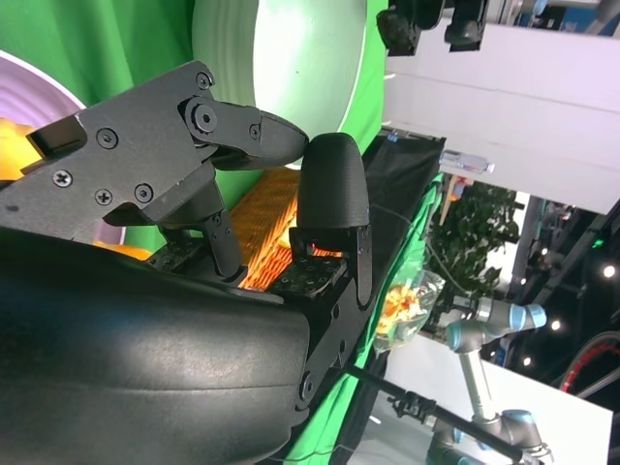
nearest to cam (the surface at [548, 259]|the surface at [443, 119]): The surface at [443, 119].
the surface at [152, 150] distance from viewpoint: 0.10 metres.
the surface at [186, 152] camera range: 0.11 metres.
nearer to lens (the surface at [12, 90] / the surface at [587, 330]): The surface at [12, 90].
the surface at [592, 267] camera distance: 4.55 metres.
